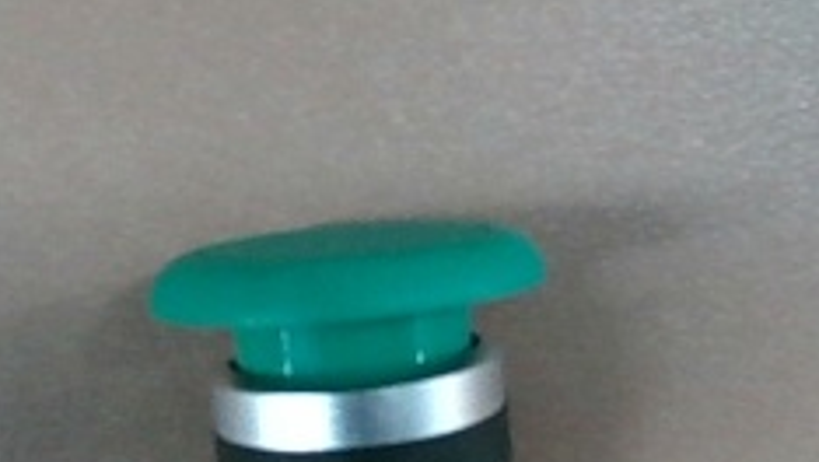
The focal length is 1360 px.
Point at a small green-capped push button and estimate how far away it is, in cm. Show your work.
Location: (344, 306)
Opposite edges: (174, 322), (530, 289)
Apparent size = √((530 − 174)² + (322 − 289)²) = 358 px
Real size ≈ 3.4 cm
Depth = focal length × real size / apparent size = 1360 × 3.4 / 358 = 12.9 cm
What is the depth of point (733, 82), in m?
0.15
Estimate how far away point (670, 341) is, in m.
0.15
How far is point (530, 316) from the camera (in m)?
0.15
